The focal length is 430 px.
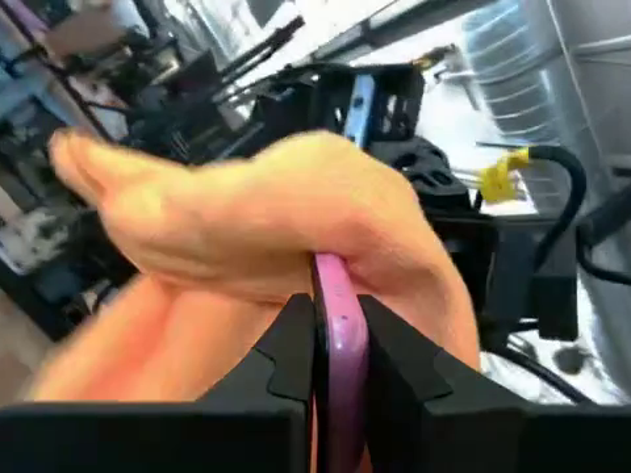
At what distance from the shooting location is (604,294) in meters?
3.006

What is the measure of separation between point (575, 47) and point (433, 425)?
298.8cm

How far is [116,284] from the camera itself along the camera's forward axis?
0.470 metres

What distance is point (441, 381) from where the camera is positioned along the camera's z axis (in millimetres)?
64

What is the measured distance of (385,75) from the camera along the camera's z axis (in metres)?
0.208

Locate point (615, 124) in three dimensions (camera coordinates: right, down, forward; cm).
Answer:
(169.9, -63.7, 250.3)

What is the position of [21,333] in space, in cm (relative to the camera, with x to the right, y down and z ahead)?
(-29.8, 9.8, 40.9)

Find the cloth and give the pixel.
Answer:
(249, 217)

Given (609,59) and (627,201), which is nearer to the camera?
(627,201)

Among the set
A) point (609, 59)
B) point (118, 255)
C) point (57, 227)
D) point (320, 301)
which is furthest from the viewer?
point (609, 59)

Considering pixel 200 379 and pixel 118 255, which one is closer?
pixel 200 379

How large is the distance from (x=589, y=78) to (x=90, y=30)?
2649 millimetres

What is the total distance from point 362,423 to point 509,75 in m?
2.958

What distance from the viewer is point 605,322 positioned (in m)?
3.078

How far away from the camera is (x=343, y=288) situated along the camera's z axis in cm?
9.9

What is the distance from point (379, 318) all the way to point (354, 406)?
1.9cm

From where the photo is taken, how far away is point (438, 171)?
221 mm

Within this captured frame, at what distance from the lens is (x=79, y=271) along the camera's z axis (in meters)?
0.450
